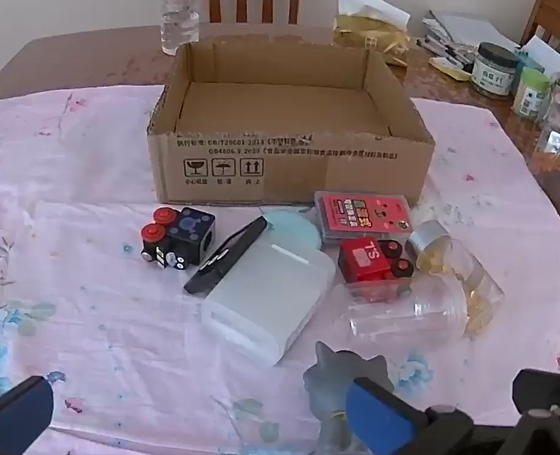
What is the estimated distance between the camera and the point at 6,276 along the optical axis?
32.4cm

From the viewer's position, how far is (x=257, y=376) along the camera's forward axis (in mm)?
291

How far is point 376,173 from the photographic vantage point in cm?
39.7

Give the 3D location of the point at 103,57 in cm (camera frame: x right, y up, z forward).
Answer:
(-28.1, 29.1, 67.1)

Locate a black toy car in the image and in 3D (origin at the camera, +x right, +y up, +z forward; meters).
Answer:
(175, 237), at (-0.080, -0.007, 0.342)

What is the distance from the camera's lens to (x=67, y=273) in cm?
33.7

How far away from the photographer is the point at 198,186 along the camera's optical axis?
394 millimetres

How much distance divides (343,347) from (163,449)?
144 millimetres

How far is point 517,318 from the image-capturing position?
0.35m

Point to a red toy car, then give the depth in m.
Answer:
(373, 262), 0.341 m

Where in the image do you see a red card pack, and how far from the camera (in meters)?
[361, 214], 0.386 meters

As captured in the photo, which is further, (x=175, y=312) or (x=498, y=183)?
(x=498, y=183)

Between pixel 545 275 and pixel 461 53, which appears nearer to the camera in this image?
pixel 545 275

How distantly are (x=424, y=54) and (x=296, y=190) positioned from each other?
54.9 cm

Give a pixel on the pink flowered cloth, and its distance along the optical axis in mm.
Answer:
(61, 244), 359 mm

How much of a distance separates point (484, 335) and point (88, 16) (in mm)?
1484

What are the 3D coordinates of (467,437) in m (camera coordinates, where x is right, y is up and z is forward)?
(0.041, -0.042, 0.082)

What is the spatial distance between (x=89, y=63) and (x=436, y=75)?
0.58 m

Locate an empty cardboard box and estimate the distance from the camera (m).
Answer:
[289, 159], 0.381 m

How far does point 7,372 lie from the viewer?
0.26 meters

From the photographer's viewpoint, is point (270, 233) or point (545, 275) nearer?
point (270, 233)

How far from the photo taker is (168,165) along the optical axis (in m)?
0.38

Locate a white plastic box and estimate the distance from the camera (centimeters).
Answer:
[265,301], 29.5 centimeters
